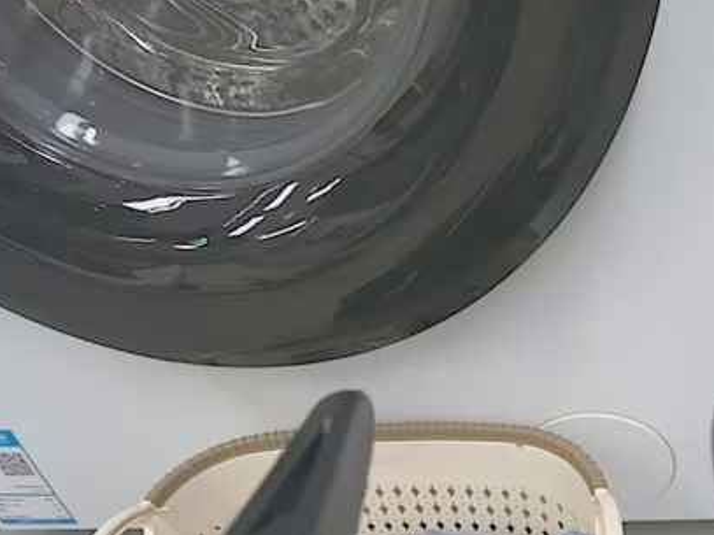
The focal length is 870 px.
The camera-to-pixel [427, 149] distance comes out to 40.7 centimetres.
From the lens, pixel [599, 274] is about 46.0 centimetres away.
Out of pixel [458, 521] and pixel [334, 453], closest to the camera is pixel [334, 453].
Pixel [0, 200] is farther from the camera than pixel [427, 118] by 8.2 centimetres.
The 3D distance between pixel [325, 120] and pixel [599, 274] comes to 16.5 centimetres.
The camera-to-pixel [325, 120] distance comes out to 46.1 centimetres.
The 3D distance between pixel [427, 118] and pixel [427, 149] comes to 1.4 centimetres.
